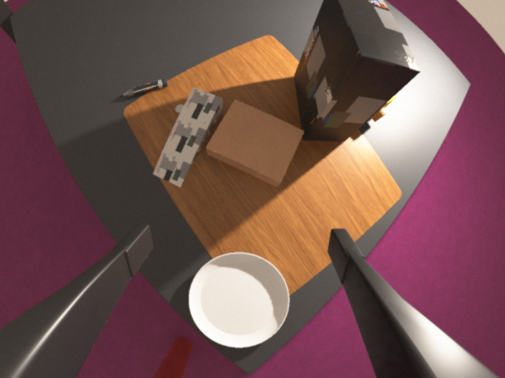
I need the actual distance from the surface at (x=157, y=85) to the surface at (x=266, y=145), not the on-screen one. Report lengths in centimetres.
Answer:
26.0
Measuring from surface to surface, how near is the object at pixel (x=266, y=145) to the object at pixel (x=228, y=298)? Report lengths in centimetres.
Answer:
12.4
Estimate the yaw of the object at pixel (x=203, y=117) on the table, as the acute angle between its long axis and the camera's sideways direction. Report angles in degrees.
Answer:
65
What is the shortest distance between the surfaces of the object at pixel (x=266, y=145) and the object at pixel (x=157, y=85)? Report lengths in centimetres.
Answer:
15.0
